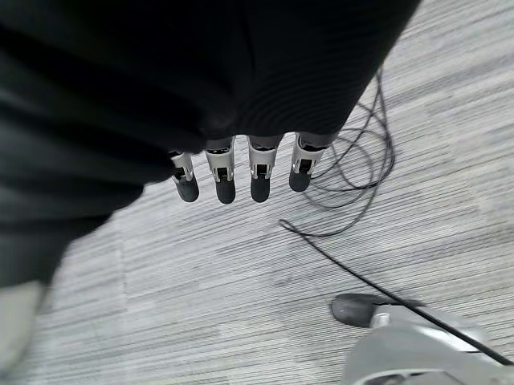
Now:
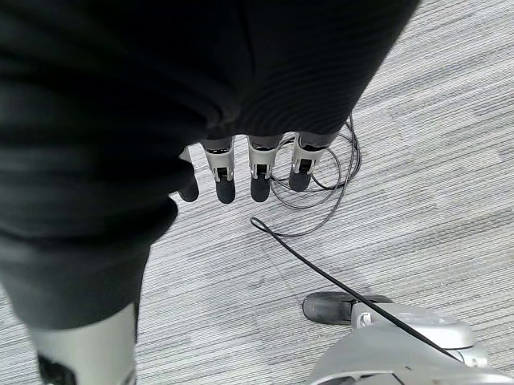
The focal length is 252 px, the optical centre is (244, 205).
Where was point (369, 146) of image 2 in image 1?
[405, 144]
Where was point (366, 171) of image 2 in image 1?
[401, 170]
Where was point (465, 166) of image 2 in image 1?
[512, 166]
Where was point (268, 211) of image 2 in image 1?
[296, 210]
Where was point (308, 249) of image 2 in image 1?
[337, 250]
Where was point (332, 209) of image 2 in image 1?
[363, 209]
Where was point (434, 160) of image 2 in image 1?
[477, 159]
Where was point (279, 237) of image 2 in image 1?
[306, 237]
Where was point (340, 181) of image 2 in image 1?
[372, 181]
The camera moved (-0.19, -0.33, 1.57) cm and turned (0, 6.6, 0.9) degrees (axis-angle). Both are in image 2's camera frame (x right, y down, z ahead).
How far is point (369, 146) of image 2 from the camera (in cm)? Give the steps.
Match in image 1: (405, 144)
Lens distortion: small
Corrected for the turn = (405, 144) rotated by (0, -6.6, -0.9) degrees = (366, 146)
Shift in x = 366 - 369 = -3 px, too small to triangulate
Depth ≈ 59.9 cm
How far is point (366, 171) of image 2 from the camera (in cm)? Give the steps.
Match in image 1: (401, 170)
Lens distortion: small
Corrected for the turn = (401, 170) rotated by (0, -6.6, -0.9) degrees = (363, 170)
Shift in x = 363 - 366 = -3 px, too small to triangulate
Depth ≈ 59.3 cm
